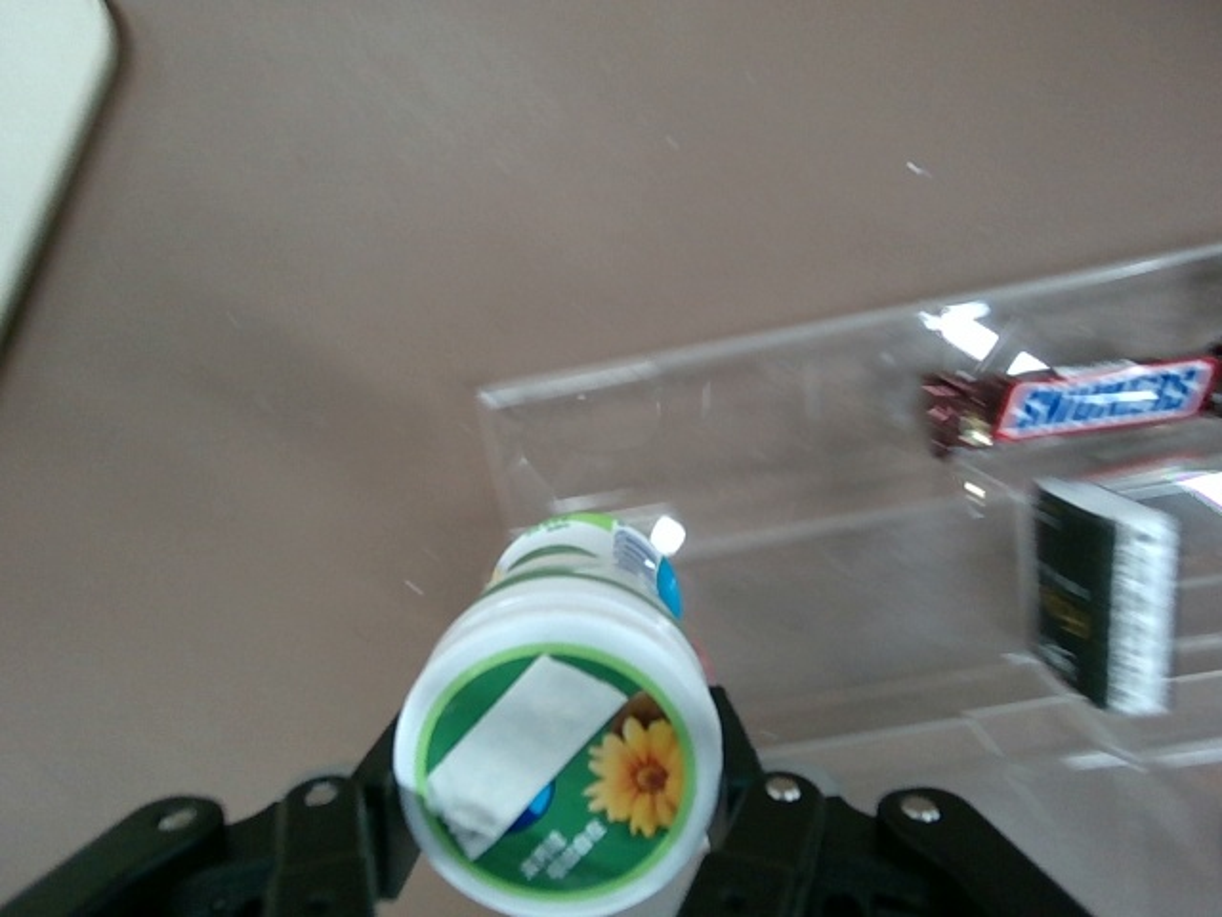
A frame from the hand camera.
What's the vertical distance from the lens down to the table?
About 392 millimeters
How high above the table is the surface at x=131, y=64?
About 0 millimeters
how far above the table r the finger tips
About 249 millimeters
